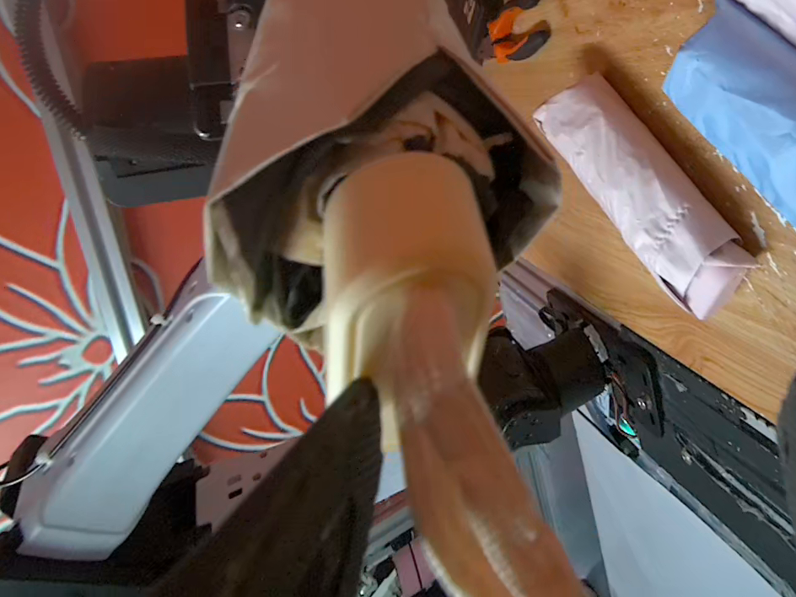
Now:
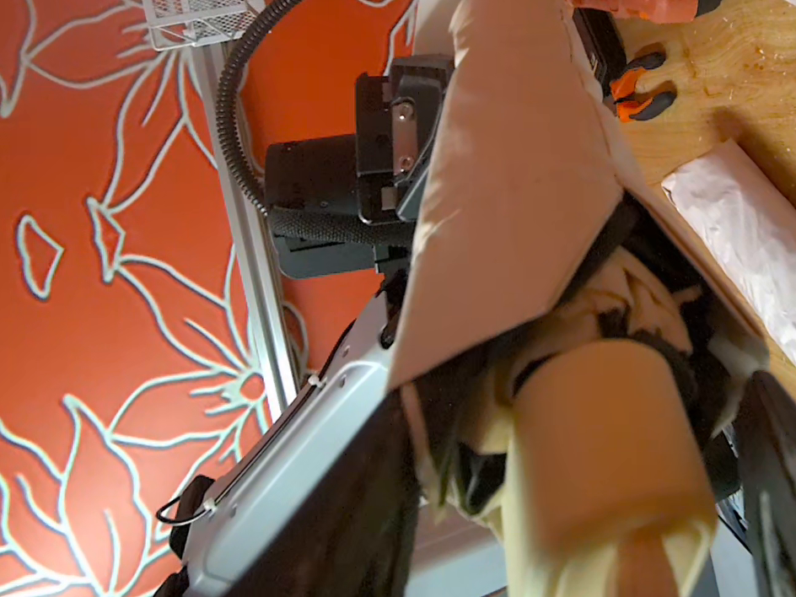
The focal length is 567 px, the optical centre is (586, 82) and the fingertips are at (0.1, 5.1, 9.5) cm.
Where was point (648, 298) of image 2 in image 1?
[454, 134]
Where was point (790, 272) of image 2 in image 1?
[643, 186]
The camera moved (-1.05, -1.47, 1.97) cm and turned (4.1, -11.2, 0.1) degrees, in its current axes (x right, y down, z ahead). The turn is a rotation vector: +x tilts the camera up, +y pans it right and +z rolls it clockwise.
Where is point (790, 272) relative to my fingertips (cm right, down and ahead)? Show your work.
Match in image 1: (643, 186)
Lens distortion: small, but non-square pixels can throw off triangulation
Depth by eye ≈ 33.1 cm
Right of the camera ≈ 11.9 cm
Down from the camera ≈ 10.4 cm
From the fingertips = (right, down, depth) − fingertips = (11.9, 10.4, 33.1) − (0.1, 5.1, 9.5) = (11.8, 5.3, 23.6) cm
If I closed now, would that point be between the fingertips? no
